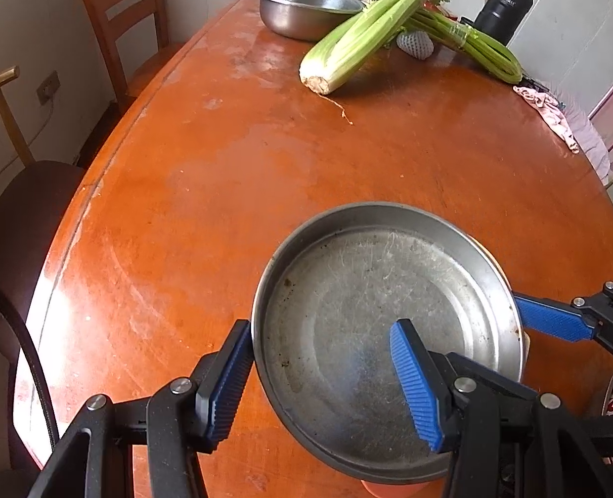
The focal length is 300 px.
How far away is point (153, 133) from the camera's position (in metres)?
0.223

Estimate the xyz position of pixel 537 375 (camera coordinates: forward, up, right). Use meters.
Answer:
(0.179, -0.105, 0.187)

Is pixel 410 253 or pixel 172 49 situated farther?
pixel 172 49

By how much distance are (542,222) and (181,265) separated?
14.43 inches

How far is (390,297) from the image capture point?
0.483 feet

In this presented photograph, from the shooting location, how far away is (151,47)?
0.872 meters

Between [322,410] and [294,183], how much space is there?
0.518 feet

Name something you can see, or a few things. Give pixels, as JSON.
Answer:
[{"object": "steel pan", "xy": [388, 337]}]

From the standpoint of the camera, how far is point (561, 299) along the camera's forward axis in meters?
0.224

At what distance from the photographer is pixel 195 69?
0.279 metres

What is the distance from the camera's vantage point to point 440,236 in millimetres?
155

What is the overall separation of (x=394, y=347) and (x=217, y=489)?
0.391 feet

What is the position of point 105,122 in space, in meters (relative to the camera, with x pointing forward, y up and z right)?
(1.010, 0.535, -0.874)

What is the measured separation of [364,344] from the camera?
5.42 inches

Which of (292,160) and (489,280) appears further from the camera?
(292,160)

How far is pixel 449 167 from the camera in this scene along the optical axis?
274mm

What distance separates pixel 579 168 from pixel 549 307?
1.774ft

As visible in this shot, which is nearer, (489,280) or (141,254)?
(489,280)
